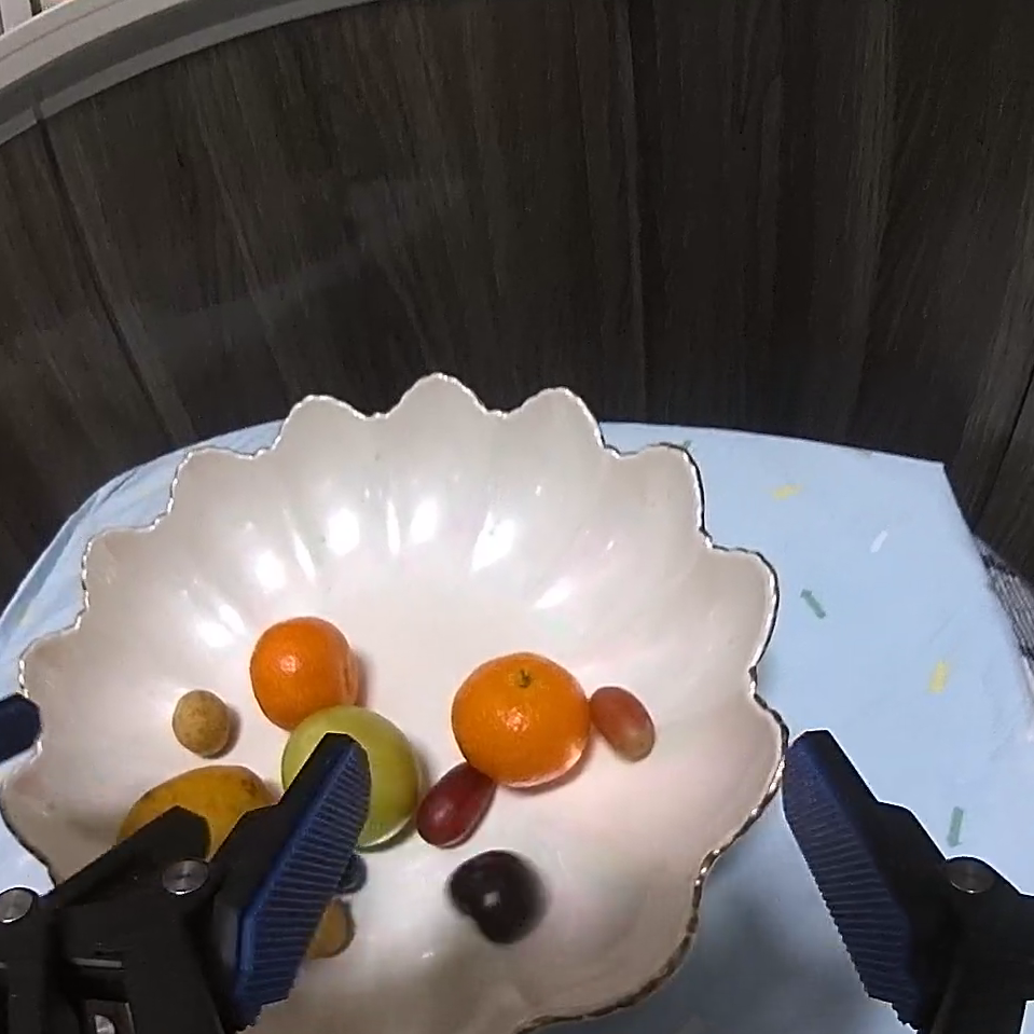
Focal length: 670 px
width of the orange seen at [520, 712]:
4 cm
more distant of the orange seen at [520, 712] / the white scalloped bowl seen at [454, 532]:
the white scalloped bowl
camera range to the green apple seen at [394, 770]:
20 cm
